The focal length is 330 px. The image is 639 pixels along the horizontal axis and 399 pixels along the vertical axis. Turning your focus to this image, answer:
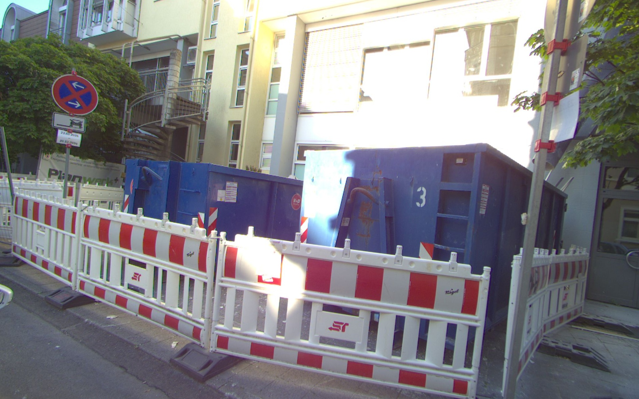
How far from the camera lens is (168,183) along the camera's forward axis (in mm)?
4744

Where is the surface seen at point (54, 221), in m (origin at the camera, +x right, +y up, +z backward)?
(-3.41, -0.16, -4.20)

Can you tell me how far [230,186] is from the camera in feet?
15.8

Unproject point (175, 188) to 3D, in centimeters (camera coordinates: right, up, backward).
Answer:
(-215, 28, -485)

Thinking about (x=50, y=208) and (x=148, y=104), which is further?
(x=148, y=104)

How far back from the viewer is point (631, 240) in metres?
7.07

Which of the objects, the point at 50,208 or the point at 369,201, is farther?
the point at 50,208

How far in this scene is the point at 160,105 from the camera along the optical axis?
11.6m

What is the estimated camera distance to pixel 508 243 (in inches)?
159

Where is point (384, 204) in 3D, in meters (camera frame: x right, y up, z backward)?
(0.68, 0.04, -3.52)

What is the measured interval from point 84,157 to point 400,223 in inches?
428

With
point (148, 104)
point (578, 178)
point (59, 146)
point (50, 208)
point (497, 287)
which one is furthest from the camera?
point (148, 104)

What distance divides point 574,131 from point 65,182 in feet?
40.5

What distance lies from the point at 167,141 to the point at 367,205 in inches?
373

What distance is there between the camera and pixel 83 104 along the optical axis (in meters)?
5.27

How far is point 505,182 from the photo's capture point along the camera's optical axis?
12.4 ft

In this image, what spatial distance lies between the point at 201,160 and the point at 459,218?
10640 millimetres

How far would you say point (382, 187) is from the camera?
3.54m

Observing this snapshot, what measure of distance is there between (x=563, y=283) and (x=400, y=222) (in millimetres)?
2766

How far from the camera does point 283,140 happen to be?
1171cm

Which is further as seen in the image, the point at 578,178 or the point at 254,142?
the point at 254,142

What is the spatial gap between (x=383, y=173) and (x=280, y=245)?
2.75 meters

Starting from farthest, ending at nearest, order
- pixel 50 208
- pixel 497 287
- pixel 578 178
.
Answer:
pixel 578 178, pixel 50 208, pixel 497 287
